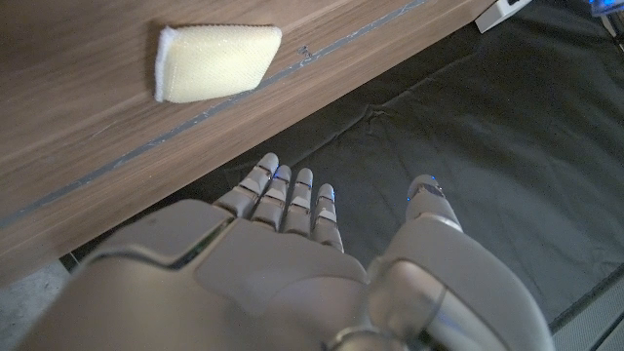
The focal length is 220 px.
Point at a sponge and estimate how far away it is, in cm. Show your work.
Position in the image: (216, 60)
Opposite edges: (154, 63), (270, 63)
Apparent span = 270 - 154 = 116 px
True span ~ 10.2 cm
Depth = focal length * true span / apparent span = 220 * 10.2 / 116 = 19.3 cm
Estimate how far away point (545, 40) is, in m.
0.66
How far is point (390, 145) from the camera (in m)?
0.58
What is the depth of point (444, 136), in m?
0.60
